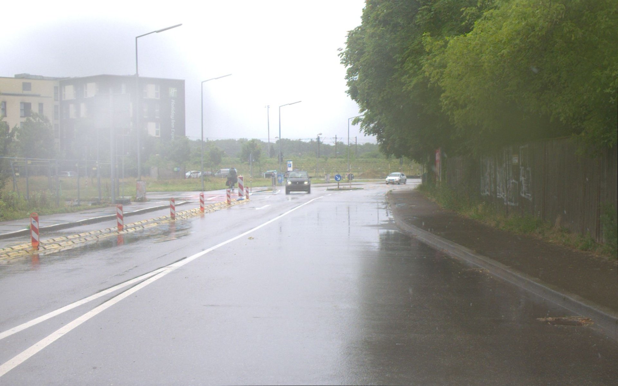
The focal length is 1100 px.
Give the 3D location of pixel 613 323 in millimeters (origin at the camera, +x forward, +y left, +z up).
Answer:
(11089, -3088, -1342)

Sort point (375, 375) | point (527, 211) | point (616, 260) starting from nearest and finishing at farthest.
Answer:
point (375, 375)
point (616, 260)
point (527, 211)

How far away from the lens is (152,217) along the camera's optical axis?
113 ft

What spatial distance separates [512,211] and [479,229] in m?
2.47

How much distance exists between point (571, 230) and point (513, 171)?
703 centimetres

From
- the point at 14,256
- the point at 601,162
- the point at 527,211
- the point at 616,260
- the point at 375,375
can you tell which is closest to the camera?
the point at 375,375

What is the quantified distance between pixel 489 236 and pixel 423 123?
12376mm

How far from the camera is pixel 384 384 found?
8021mm

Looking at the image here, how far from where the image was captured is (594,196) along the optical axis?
21.3m

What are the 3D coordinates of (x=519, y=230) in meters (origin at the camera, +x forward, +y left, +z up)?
(24.89, -4.79, -0.92)

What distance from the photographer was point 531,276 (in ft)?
49.5

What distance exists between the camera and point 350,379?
8286mm

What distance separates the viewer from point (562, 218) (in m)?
23.5

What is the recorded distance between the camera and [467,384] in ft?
26.1

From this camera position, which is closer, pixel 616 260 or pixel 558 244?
pixel 616 260

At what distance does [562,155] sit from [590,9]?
26.5 ft

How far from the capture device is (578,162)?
883 inches

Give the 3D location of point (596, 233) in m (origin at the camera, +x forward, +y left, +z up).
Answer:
(21.04, -5.52, -0.84)

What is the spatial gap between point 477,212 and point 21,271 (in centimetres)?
1518

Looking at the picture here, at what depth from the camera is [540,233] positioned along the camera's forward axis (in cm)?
2329

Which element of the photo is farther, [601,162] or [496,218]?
[496,218]

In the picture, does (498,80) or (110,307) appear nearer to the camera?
(110,307)

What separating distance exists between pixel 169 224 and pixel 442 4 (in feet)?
38.6
